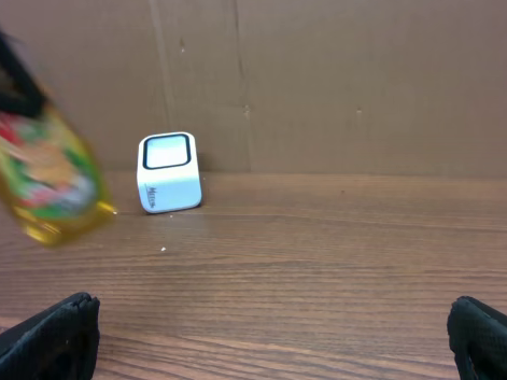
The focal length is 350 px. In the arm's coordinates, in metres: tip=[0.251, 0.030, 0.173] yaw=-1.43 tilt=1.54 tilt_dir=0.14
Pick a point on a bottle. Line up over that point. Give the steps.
Bottle: pixel (43, 186)
Going straight down, the gripper lands: below the image
Gap right in the image ~ -0.154 m
Gap up in the image ~ 0.128 m
Image right, in the arm's axes = (cos(yaw), sin(yaw)) = (cos(-1.43), sin(-1.43)) = (0.140, -0.990)
Image up, in the arm's axes = (-sin(yaw), cos(yaw)) = (0.990, 0.140)
Move = gap right * image right + gap up * image up = -0.154 * (0.140, -0.990) + 0.128 * (0.990, 0.140) = (0.105, 0.170) m
Target = tip + move = (0.251, 0.030) + (0.105, 0.170) = (0.356, 0.200) m
Distance to move = sqrt(0.105**2 + 0.170**2) = 0.200 m
Lined up before the move (within 0.02 m)? 0.200 >= 0.02, so no
